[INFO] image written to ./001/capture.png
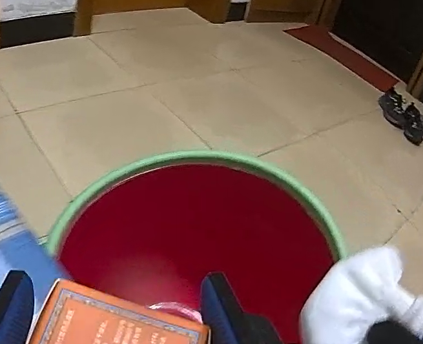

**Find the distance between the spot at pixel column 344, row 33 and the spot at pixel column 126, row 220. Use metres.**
Around 2.864 m, point to point.

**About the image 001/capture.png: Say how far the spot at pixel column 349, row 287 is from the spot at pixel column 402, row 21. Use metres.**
Close to 2.799 m.

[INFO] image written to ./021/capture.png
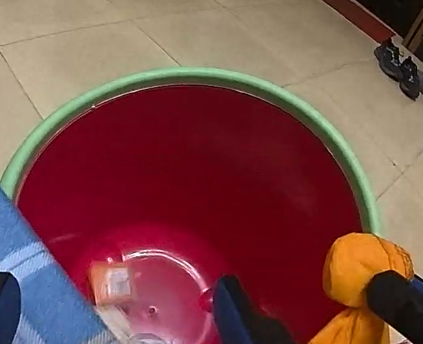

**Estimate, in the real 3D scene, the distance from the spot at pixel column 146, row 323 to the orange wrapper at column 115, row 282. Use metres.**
My estimate is 0.058 m.

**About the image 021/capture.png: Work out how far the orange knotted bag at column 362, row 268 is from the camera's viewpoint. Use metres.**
I'd estimate 0.158 m.

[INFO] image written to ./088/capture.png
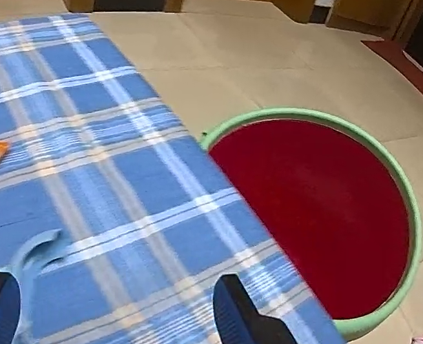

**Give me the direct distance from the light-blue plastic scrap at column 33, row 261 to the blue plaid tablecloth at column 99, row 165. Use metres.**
I get 0.089 m.

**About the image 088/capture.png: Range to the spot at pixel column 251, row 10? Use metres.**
The spot at pixel column 251, row 10 sits about 2.138 m away.

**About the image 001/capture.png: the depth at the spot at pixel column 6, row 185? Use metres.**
About 0.945 m from the camera.

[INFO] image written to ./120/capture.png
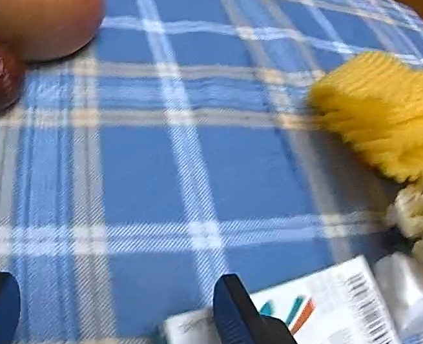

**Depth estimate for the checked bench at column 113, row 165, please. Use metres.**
Approximately 0.174 m.

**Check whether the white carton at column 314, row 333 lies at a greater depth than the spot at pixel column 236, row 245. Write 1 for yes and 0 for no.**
0

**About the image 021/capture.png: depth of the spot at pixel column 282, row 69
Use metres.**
About 1.468 m.

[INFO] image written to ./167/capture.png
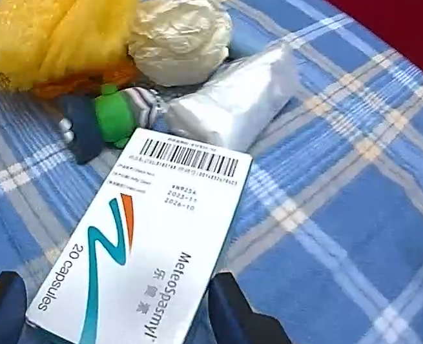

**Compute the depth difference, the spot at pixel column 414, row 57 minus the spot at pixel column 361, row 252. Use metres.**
Around 0.289 m deeper.

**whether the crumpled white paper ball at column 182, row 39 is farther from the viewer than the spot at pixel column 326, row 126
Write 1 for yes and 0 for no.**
0

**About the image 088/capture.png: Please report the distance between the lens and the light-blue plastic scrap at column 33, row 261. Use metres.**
About 0.198 m.

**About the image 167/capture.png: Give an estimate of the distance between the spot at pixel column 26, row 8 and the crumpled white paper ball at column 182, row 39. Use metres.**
The distance is about 0.067 m.

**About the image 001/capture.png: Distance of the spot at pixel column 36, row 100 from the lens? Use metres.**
Close to 1.245 m.

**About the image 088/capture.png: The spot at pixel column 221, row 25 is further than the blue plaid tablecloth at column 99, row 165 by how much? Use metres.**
Close to 1.588 m.

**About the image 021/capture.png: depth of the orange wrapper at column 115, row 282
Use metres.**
That's 0.385 m.

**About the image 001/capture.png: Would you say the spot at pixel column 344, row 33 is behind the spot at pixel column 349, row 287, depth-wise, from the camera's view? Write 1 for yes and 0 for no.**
1

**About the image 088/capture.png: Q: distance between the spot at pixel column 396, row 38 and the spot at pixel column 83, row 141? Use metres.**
Straight line: 3.069 m.

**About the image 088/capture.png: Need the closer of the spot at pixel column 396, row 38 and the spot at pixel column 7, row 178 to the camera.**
The spot at pixel column 7, row 178 is closer.

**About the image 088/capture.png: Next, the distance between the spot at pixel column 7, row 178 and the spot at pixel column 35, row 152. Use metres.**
Approximately 0.031 m.

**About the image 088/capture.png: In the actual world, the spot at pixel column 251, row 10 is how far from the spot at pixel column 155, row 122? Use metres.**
2.046 m

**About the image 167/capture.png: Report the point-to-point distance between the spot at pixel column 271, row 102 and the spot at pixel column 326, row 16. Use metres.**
It comes to 0.142 m.

